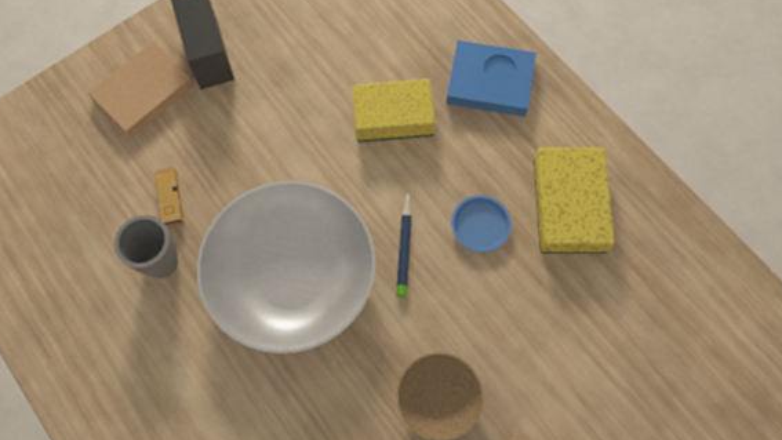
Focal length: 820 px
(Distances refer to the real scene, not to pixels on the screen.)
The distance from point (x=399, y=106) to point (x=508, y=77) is 0.13 meters.
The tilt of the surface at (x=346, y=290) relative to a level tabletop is 38 degrees.
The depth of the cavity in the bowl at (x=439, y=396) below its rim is 0.03 meters.
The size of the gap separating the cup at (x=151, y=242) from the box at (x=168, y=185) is 0.02 meters.
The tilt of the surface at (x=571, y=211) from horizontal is 0 degrees.
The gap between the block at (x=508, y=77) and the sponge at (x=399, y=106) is 0.02 meters.
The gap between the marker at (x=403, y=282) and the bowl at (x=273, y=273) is 0.04 meters.
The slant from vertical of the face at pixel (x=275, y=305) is 87 degrees.
